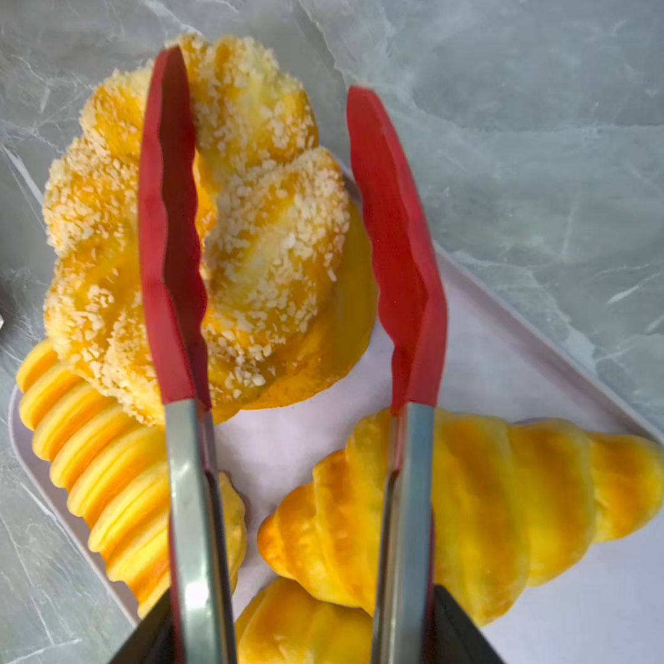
Query: Measure the sideways offset of the ridged loaf located at (102, 469) from the jaws. Report lengths in mm. A rough figure will do.
Result: 90 mm to the left
Query: Project the fingertip-to-ridged loaf located at (102, 469) vector onto the approach axis: how long is it? Report lengths in mm. A rough figure will do.
Result: ~82 mm
Query: Tell me how far into the scene the lilac tray located at (663, 619) sits, measured from the camera. Report lengths in mm. A rough figure will do.
Result: ~158 mm
